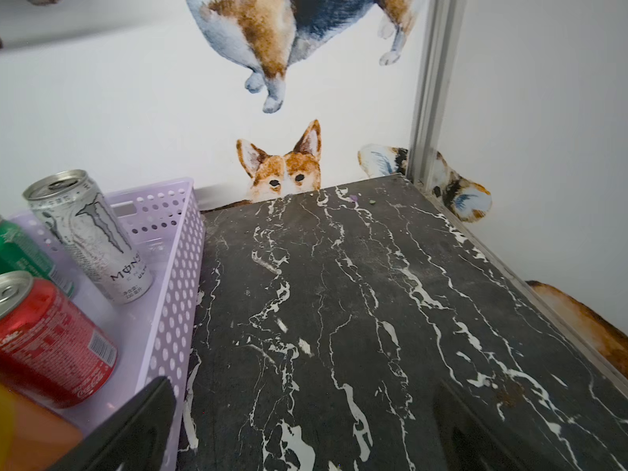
(1) Report the depth value at point (413,163). Reply in plain English.
Solution: Roughly 50.0 cm.
(2) Please compare point (230,83) and point (225,327) and say which is nearer to the camera. Reply in plain English.
Solution: Point (225,327) sits closer.
(3) Does point (502,65) or point (174,421) sit farther from the camera? Reply in plain English.
Solution: Point (502,65), by depth.
(4) What is the distance between the camera and point (426,342)? Reply in plain English.
Solution: It's about 25.4 cm away.
(5) If I'm looking through this camera, how far away is point (279,106)? Reply in plain English.
Solution: I'd say 41.7 cm.
(6) If you stretched a string from point (502,65) straight to point (426,342), how long would it be? Reply in plain English.
Solution: About 32.8 cm.
